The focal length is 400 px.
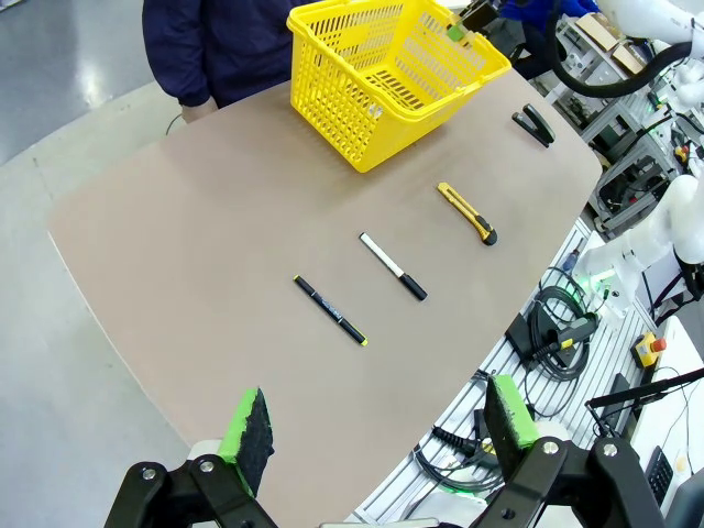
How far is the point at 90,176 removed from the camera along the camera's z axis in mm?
1395

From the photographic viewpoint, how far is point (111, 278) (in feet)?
1.518

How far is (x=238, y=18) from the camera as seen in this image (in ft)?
2.052

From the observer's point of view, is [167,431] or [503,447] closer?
[503,447]

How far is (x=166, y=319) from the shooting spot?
1.538ft

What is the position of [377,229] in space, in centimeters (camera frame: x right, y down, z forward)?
(4.3, -6.2, 62.3)

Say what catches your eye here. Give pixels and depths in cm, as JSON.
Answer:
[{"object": "table", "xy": [198, 276], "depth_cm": 50.3}]

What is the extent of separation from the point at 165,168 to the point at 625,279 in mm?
1069

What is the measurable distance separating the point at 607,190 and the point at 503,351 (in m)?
2.063

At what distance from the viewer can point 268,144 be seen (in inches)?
24.38

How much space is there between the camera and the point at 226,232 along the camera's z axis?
21.23 inches

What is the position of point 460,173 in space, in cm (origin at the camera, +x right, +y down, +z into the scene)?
(21.2, -18.4, 73.5)

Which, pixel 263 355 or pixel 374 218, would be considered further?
pixel 374 218

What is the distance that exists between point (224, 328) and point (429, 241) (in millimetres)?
352

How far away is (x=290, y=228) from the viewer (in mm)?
574

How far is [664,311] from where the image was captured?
1.954 metres

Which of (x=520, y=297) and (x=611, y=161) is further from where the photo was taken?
(x=611, y=161)

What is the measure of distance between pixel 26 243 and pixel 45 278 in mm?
189
